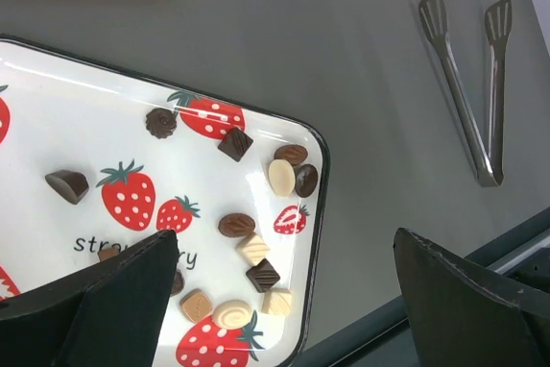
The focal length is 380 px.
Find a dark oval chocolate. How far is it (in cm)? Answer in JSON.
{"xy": [306, 183], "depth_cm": 39.9}
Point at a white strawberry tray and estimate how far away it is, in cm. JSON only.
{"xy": [67, 112], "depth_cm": 33.0}
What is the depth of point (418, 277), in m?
0.122
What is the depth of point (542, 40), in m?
0.614
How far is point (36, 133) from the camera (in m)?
0.320
